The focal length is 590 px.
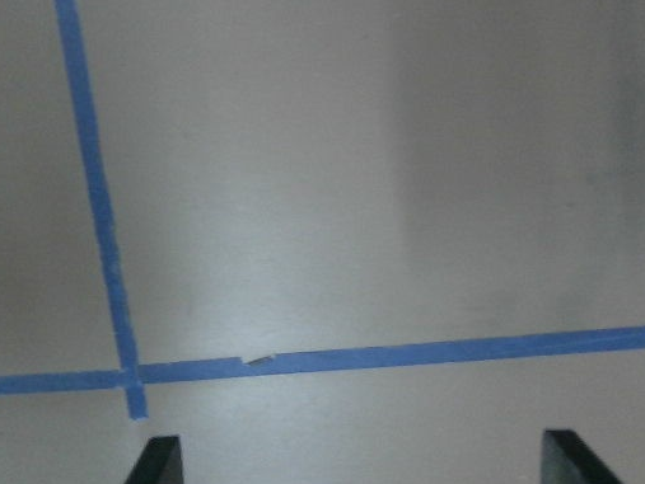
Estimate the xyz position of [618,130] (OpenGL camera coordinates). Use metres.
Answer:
(0.116, 0.044, -0.232)

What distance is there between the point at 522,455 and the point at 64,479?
22.4 cm

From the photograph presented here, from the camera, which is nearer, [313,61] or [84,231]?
[313,61]

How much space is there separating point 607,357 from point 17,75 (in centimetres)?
28.4

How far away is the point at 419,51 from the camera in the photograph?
0.24 m

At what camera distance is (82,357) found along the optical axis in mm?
284

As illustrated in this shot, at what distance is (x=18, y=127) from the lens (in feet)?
0.87

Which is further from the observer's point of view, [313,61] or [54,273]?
[54,273]

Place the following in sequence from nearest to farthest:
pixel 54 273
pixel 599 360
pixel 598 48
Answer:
pixel 598 48
pixel 599 360
pixel 54 273

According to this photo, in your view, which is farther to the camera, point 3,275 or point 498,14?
point 3,275

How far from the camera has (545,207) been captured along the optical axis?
242mm

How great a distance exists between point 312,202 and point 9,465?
21.0cm

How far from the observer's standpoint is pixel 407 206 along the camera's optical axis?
0.817ft

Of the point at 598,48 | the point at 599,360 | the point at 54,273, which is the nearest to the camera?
the point at 598,48

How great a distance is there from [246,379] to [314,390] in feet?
0.11

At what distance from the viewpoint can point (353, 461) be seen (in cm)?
27.6

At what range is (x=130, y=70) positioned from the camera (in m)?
0.25

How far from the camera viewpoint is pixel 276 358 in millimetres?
271

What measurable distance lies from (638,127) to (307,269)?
5.69 inches

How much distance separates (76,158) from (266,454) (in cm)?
16.3

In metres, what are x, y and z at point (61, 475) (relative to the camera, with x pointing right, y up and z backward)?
(-0.132, -0.119, -0.299)

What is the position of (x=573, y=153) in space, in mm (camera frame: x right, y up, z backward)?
(100, 35, -236)

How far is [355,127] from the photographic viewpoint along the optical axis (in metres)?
0.24
